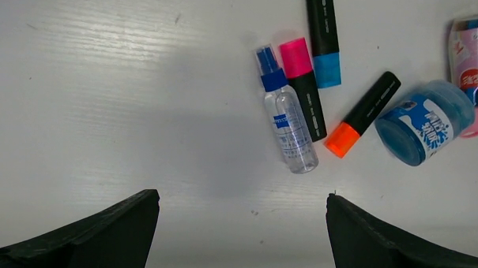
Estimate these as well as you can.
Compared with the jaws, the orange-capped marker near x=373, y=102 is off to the right.
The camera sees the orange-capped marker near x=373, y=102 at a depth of 32.9 cm.
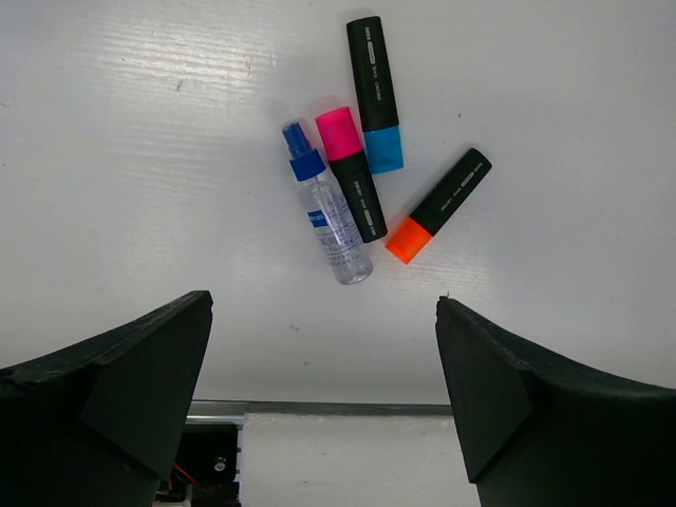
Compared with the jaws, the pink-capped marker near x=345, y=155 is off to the right.
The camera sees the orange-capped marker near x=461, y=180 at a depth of 32.4 cm.
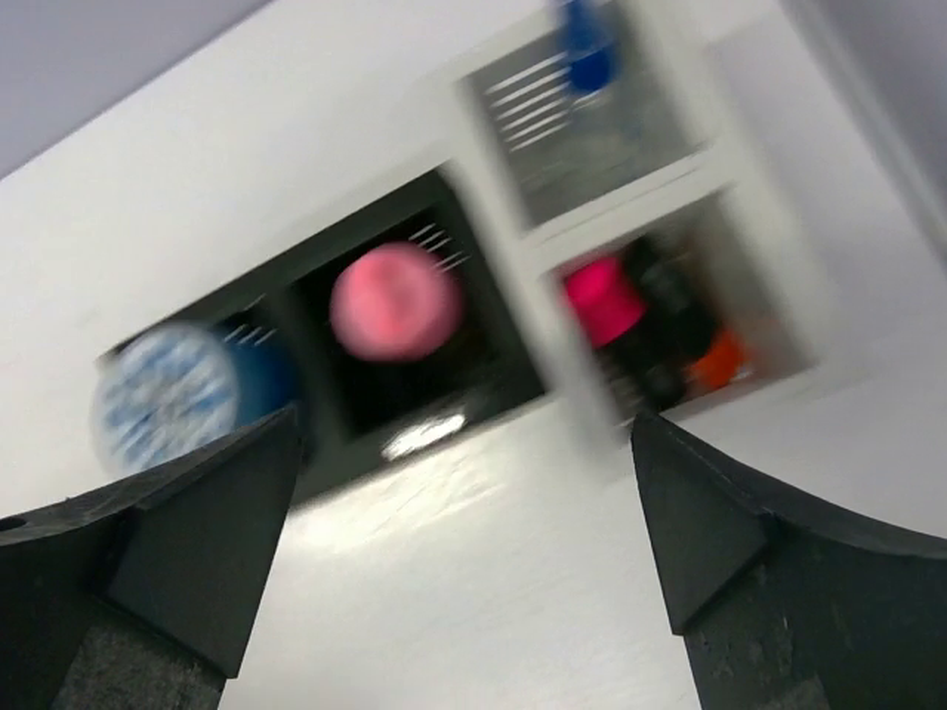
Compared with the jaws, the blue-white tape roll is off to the left.
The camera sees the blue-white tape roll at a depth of 22.0 cm.
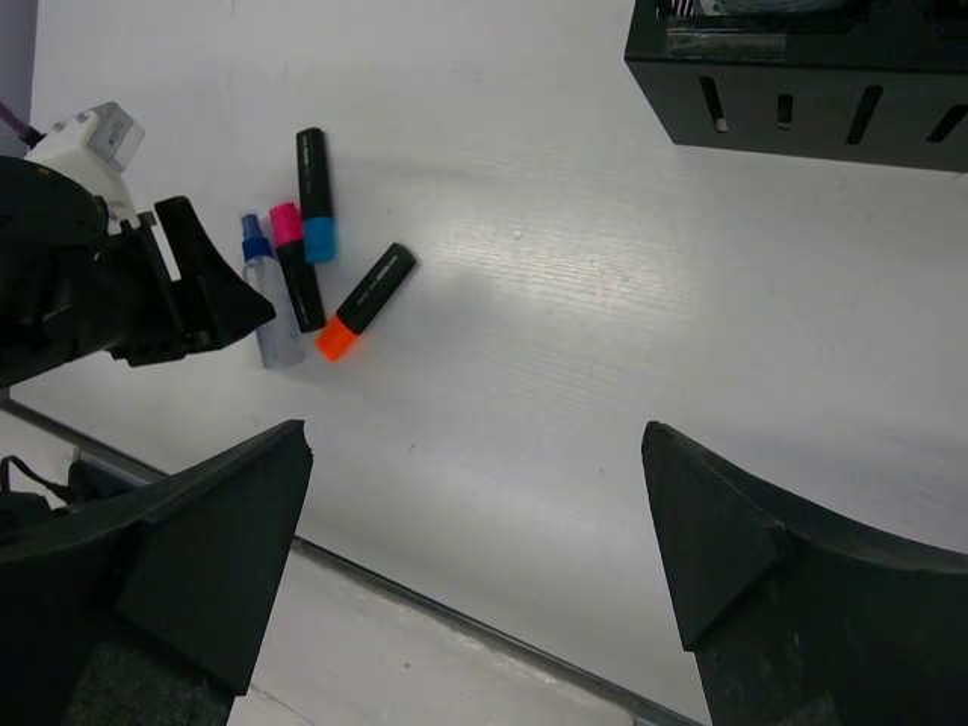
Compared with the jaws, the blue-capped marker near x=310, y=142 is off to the left.
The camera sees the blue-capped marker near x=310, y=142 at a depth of 46.2 cm.
